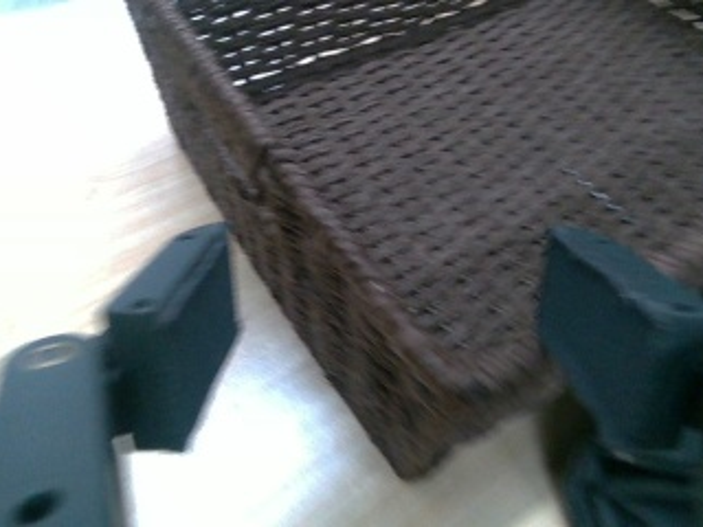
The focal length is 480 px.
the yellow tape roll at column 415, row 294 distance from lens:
not in this picture
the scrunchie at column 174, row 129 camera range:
not in view
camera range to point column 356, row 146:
299 mm
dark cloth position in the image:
can't see any dark cloth
